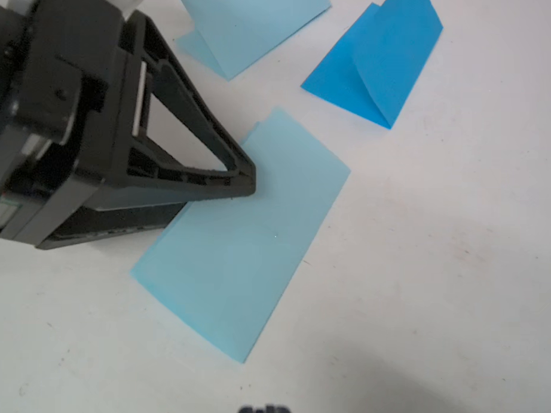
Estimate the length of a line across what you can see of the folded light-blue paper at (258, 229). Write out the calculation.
Physical span ≈ 12.4 cm
Endpoints: (182, 321), (326, 148)
Span in pixels = √((326 - 182)² + (321 - 148)²) = 225 px
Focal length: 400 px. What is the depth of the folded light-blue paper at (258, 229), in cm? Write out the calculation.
Distance = focal length · physical span / span in pixels = 400 · 12.4 / 225 = 22.0 cm
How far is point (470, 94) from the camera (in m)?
0.273
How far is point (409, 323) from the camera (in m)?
0.183
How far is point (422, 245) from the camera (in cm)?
20.6
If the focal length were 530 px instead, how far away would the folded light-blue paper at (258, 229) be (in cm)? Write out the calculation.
Distance = focal length · physical span / span in pixels = 530 · 12.4 / 225 = 29.2 cm
